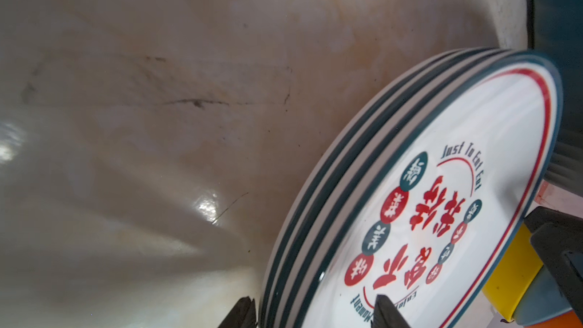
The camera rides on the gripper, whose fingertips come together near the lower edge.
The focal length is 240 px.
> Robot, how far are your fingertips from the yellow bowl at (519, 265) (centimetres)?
25.5 centimetres
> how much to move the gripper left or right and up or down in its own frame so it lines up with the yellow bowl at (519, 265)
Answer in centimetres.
20.8 centimetres right, 9.6 centimetres down
